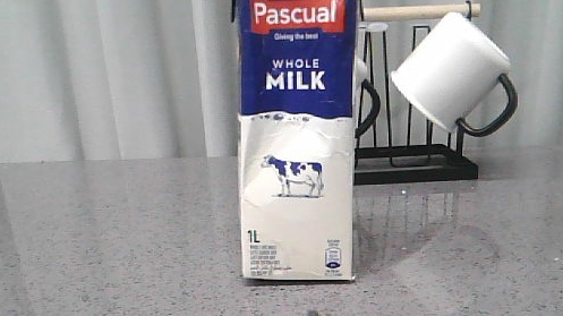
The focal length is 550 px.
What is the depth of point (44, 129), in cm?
77.7
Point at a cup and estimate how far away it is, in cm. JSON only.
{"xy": [457, 65], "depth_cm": 53.7}
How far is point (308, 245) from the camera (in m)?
0.364
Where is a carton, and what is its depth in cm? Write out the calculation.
Pixel: (296, 39)
Edges: (240, 137), (352, 137)
Apparent span = 352 − 240 = 112 px
Physical span ≈ 6.9 cm
Distance from the camera = focal length × physical span / apparent span = 550 × 6.9 / 112 = 33.9 cm
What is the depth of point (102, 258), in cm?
44.0
